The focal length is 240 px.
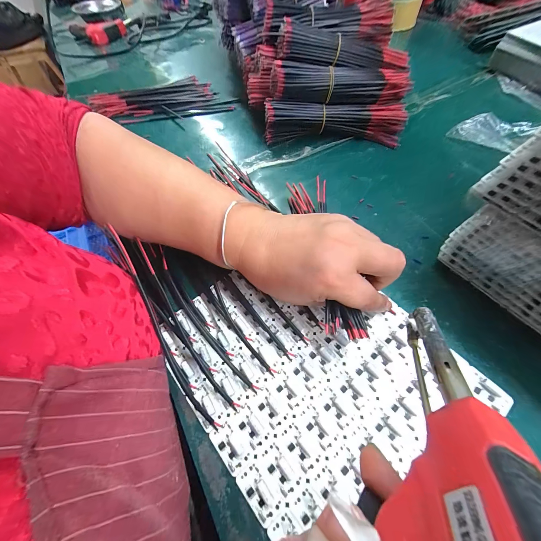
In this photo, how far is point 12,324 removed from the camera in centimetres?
12.1

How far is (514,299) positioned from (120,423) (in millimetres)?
319

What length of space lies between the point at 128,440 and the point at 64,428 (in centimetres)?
3.6

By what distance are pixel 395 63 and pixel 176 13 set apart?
699 millimetres

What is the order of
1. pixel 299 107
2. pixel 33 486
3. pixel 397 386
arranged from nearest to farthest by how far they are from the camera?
pixel 33 486
pixel 397 386
pixel 299 107

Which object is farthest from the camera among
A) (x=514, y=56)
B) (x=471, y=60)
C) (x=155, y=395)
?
(x=471, y=60)

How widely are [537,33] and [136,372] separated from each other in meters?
0.718

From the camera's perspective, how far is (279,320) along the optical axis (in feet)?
0.751

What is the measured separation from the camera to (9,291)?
0.418 feet

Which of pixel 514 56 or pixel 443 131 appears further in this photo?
pixel 514 56

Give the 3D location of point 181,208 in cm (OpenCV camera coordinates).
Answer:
(-7.8, -5.5, 21.0)

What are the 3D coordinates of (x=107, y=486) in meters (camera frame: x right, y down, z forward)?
(-0.080, 0.105, 0.117)

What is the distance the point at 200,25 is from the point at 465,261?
80.9 centimetres

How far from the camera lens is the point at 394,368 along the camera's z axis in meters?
0.205

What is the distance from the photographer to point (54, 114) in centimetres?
20.0

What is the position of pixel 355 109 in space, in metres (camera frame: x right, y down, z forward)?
(0.120, -0.228, 0.339)

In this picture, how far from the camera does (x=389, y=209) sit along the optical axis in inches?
11.49

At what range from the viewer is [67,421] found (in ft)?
0.389

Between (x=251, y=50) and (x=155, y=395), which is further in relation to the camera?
(x=251, y=50)

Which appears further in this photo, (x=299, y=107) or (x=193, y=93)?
(x=193, y=93)

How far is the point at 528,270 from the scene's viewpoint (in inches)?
7.61

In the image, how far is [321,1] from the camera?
1.191ft

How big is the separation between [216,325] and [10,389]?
139 millimetres
